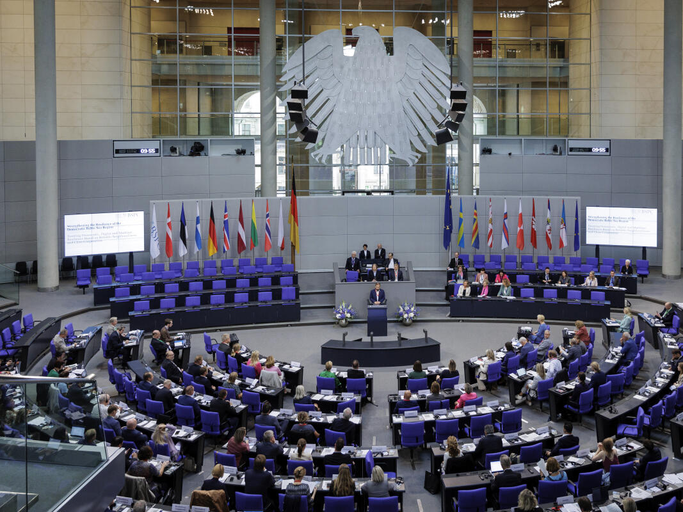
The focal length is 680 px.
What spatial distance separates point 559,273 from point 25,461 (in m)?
20.4

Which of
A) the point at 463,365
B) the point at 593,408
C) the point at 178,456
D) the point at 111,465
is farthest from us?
the point at 463,365

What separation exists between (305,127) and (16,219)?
1232 centimetres

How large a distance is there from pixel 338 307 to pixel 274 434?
914cm

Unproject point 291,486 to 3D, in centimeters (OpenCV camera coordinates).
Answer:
(-66, 304, 902)

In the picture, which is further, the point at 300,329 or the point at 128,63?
the point at 128,63

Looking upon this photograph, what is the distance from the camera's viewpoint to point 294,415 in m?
12.3

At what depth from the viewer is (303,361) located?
55.9 feet

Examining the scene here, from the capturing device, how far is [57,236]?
24.3 meters

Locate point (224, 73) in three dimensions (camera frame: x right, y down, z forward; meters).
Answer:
(-4.83, -7.54, 28.29)

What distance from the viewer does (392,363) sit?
54.1ft

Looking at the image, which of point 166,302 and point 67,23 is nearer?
point 166,302

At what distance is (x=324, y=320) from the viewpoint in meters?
20.7

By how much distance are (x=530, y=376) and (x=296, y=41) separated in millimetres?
18321

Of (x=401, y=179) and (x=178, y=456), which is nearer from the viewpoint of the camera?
(x=178, y=456)

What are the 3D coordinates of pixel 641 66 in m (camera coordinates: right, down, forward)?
(12.43, -7.83, 28.07)

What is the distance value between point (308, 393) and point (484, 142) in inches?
706

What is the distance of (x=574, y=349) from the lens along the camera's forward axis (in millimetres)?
14812

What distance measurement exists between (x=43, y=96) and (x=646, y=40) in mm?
23369

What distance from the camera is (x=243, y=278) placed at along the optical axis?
2236cm

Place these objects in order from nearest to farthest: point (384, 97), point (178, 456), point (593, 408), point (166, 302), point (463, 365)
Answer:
point (178, 456)
point (593, 408)
point (463, 365)
point (166, 302)
point (384, 97)

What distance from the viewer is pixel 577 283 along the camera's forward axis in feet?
72.9

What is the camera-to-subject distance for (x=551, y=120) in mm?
28927
